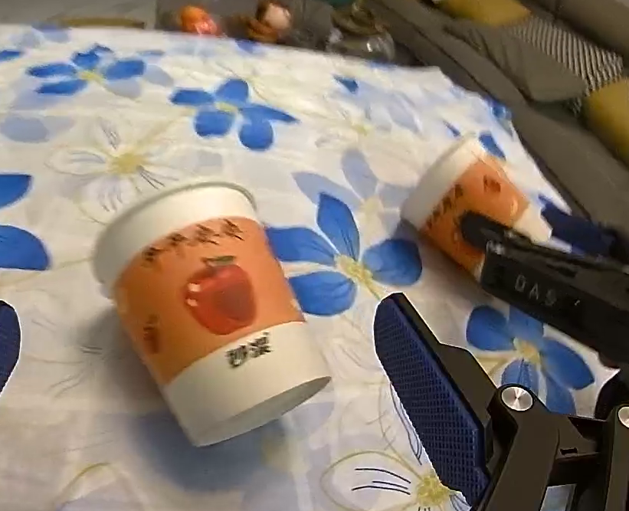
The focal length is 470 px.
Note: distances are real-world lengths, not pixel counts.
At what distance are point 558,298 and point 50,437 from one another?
193mm

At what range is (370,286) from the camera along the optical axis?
255 millimetres

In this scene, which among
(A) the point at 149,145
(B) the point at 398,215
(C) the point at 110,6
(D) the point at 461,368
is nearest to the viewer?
(D) the point at 461,368

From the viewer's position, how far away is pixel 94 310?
7.41 inches

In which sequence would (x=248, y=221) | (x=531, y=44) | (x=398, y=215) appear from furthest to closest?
(x=531, y=44) → (x=398, y=215) → (x=248, y=221)

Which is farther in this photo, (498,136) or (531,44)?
(531,44)

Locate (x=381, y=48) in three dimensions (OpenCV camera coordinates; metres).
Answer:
(0.144, -0.389, 0.839)

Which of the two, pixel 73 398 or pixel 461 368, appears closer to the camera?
pixel 461 368

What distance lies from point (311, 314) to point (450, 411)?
144 mm

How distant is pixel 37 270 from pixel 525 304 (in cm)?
21.4

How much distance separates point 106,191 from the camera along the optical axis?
0.242 metres

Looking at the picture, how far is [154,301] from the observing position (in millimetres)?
148

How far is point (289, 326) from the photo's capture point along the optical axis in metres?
0.147

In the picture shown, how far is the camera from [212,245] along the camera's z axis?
15.1 centimetres

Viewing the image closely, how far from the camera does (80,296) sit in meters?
0.190

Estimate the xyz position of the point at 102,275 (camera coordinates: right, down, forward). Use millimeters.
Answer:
(-78, 9, 161)

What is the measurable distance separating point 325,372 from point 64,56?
14.14 inches

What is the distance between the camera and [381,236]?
28.8 centimetres

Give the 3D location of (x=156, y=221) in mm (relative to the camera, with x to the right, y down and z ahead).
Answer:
(-54, -11, 153)

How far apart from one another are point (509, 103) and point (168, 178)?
1.515 m

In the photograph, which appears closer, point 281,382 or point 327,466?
point 281,382

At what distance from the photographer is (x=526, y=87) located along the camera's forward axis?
154.8cm

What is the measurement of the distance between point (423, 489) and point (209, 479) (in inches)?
3.51
